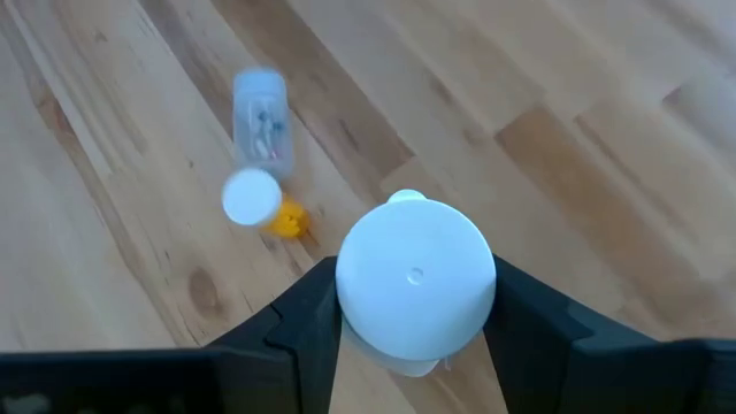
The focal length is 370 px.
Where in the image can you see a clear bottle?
[261,114]

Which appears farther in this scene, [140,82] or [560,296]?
[140,82]

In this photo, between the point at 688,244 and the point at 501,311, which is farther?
the point at 688,244

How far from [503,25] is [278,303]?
0.797 feet

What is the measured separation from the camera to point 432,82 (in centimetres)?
24.0

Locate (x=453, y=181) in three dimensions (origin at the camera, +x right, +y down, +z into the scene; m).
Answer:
(0.047, -0.016, 0.224)

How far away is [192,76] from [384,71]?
5.32 inches

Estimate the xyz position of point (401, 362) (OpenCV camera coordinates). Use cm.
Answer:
(0.7, 3.8, 9.0)

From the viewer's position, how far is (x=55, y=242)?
241 mm

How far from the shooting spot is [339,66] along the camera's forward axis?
0.25 metres

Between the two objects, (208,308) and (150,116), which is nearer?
(208,308)

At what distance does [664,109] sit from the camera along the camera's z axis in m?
0.22

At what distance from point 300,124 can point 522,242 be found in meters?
0.15

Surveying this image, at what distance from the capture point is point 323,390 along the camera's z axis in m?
0.08

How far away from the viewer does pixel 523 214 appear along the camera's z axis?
21.6 centimetres

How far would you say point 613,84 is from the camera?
228 millimetres

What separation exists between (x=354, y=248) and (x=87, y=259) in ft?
0.76

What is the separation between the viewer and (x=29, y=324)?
0.754 feet
